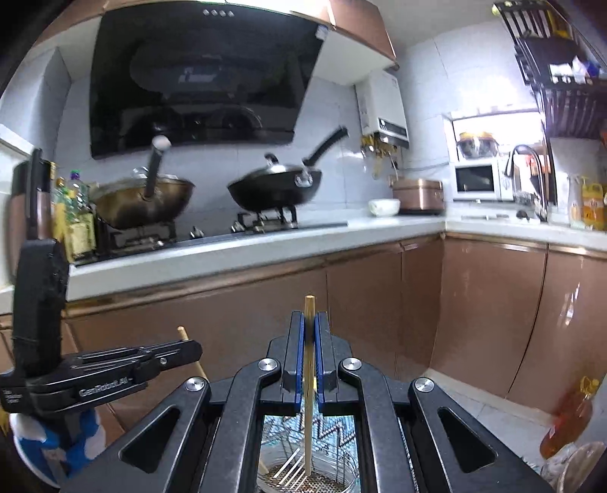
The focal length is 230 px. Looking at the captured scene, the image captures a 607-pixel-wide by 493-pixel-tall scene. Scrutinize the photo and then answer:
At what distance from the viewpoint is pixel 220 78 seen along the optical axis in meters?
0.550

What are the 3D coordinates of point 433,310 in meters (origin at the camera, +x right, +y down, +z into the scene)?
(0.519, 0.219, 0.860)

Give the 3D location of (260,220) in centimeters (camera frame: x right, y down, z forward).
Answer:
(-15.7, -12.3, 74.4)

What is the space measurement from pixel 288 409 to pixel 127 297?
38.2cm

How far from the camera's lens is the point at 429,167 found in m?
1.305

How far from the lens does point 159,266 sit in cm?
32.9

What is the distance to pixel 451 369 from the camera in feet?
2.766

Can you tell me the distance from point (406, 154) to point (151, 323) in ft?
5.466

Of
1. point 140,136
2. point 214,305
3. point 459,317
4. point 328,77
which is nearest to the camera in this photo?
point 214,305

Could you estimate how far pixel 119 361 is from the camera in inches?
3.68

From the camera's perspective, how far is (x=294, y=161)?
1061mm

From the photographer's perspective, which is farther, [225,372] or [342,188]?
[342,188]

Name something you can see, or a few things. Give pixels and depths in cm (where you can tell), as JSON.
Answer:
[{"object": "wire utensil holder", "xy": [307, 474]}, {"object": "white counter", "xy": [266, 243], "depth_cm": 42.8}, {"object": "black wok", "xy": [277, 186], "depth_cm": 63.4}, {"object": "brass pan", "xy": [140, 201], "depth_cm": 43.3}]

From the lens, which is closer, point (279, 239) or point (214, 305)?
point (214, 305)

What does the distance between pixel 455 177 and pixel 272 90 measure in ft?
3.737

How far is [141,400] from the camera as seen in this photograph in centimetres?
31.8

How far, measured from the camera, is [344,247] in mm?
533

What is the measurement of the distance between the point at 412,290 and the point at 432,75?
1483 mm
